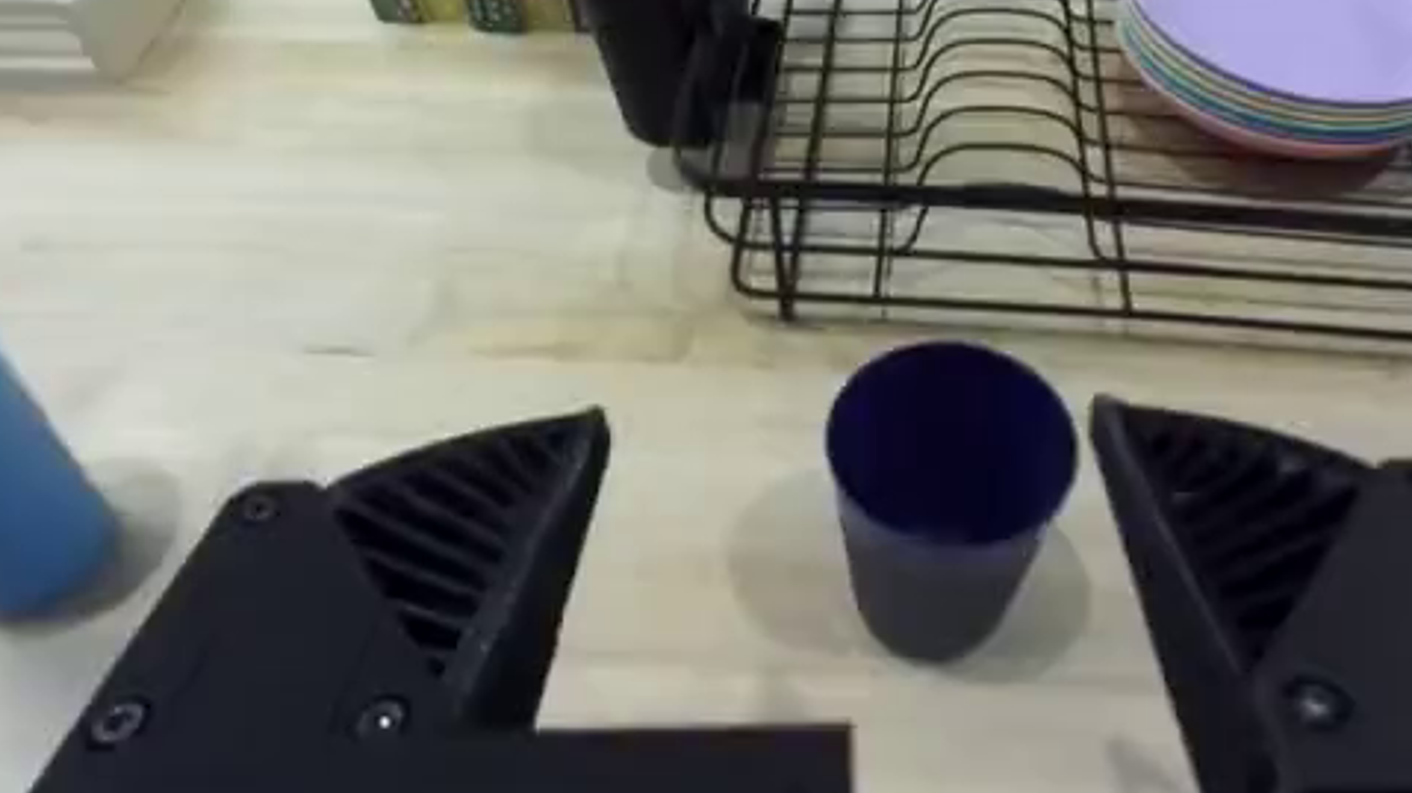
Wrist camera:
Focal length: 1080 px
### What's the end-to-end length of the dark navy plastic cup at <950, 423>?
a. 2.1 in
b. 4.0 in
b

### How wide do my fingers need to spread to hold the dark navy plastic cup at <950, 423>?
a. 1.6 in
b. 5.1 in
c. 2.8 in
c

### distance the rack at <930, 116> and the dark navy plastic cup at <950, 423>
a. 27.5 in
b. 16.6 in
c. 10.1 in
c

